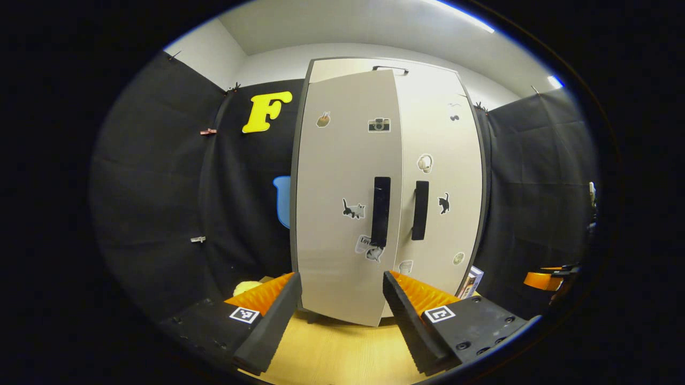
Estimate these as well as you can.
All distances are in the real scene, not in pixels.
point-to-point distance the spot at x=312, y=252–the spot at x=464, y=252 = 39 cm
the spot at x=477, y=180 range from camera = 33 cm
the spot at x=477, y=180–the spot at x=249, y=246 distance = 104 cm
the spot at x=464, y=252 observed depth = 34 cm
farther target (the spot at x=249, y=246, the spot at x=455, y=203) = The spot at x=249, y=246
